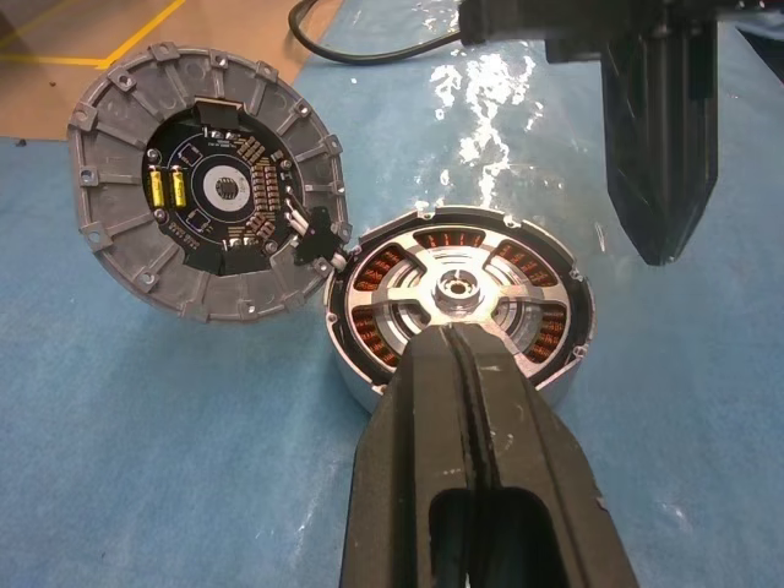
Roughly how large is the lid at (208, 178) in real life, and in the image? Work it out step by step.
Actual size ~ 8.9 cm
Opposite edges: (194, 48), (225, 319)
Size in pixels = sqrt((225 - 194)**2 + (319 - 48)**2) = 273 px
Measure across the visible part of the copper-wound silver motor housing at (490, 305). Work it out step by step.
Actual size ~ 9.1 cm
Opposite edges: (328, 311), (593, 302)
Size in pixels = sqrt((593 - 328)**2 + (311 - 302)**2) = 265 px
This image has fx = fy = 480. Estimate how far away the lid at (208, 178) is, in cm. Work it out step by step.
Distance = focal length * actual size / size in pixels = 480 * 8.9 / 273 = 15.6 cm
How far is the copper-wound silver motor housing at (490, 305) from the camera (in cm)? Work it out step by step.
Distance = focal length * actual size / size in pixels = 480 * 9.1 / 265 = 16.5 cm
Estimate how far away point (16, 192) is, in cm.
27.1
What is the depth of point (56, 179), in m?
0.279
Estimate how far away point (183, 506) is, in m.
0.154
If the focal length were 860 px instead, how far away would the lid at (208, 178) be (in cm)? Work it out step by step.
Distance = focal length * actual size / size in pixels = 860 * 8.9 / 273 = 28.0 cm
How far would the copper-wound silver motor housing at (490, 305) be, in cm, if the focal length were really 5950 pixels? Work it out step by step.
Distance = focal length * actual size / size in pixels = 5950 * 9.1 / 265 = 204.3 cm
